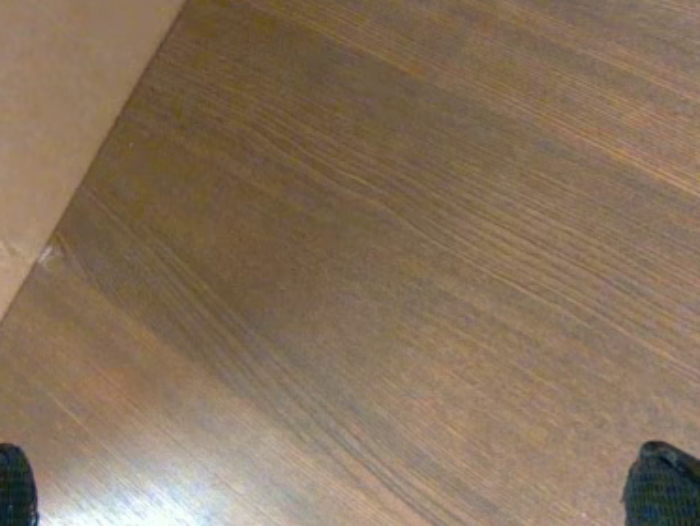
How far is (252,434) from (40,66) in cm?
32.2

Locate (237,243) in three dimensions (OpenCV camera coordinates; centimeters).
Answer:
(-8.9, -1.5, 47.8)

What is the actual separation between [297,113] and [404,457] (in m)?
0.270

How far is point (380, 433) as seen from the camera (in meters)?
0.419

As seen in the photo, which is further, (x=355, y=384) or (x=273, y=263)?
(x=273, y=263)

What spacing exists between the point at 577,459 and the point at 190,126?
0.385 meters

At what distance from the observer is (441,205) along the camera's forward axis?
43.5 cm

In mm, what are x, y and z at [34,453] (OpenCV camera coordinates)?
(-262, 159, 500)

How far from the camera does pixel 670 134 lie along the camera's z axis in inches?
15.72

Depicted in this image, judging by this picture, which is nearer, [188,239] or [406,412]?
[406,412]

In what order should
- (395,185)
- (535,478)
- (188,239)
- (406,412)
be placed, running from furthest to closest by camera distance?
(188,239)
(395,185)
(406,412)
(535,478)

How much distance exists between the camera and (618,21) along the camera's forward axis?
422mm

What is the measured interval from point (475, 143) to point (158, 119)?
27.1 cm

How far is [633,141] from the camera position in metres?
0.405

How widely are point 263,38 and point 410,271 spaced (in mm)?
235

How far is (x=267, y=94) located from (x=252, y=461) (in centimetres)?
28.5

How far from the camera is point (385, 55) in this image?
46.9 centimetres

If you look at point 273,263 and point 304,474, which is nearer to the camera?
point 304,474

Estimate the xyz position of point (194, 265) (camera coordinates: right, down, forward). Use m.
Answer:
(-0.125, 0.002, 0.486)

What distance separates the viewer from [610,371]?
385 millimetres

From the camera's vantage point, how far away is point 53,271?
0.526m

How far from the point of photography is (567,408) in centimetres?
38.8

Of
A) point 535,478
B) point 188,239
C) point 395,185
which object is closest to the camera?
point 535,478
